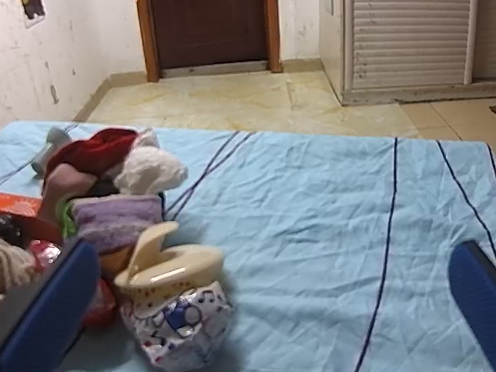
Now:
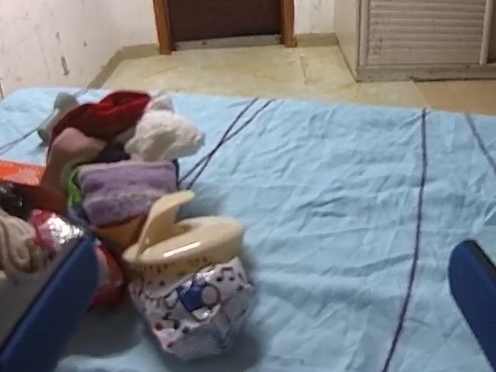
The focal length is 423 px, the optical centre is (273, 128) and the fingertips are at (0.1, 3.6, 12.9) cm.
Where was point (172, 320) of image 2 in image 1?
[159, 338]
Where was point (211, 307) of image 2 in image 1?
[194, 326]
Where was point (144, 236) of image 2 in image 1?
[133, 263]
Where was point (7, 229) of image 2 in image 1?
[9, 258]
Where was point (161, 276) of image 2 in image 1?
[149, 299]
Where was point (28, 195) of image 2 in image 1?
[25, 226]
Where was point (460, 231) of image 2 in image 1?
[426, 254]
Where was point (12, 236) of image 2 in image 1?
[14, 264]
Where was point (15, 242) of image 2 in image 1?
[17, 269]
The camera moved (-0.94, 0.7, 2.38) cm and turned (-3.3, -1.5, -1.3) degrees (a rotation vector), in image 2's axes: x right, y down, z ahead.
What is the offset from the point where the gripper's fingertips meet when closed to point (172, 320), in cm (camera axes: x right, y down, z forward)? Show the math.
Same point in image 1: (159, 338)
Lens distortion: too large to triangulate
Estimated depth: about 16.9 cm
Right of the camera: about -4.5 cm
Down from the camera: about 8.5 cm
From the fingertips = (right, down, depth) - fingertips = (-4.5, 8.5, 16.9) - (0.1, 3.6, 12.9) = (-4.6, 4.9, 4.0) cm
Would closing now pinch that exact spot? no
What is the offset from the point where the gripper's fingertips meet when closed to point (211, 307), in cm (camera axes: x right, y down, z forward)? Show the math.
Same point in image 1: (194, 326)
Lens distortion: too large to triangulate
Estimated depth: about 17.4 cm
Right of the camera: about -2.8 cm
Down from the camera: about 8.0 cm
From the fingertips = (right, down, depth) - fingertips = (-2.8, 8.0, 17.4) - (0.1, 3.6, 12.9) = (-2.9, 4.4, 4.5) cm
Would closing now pinch that exact spot? no
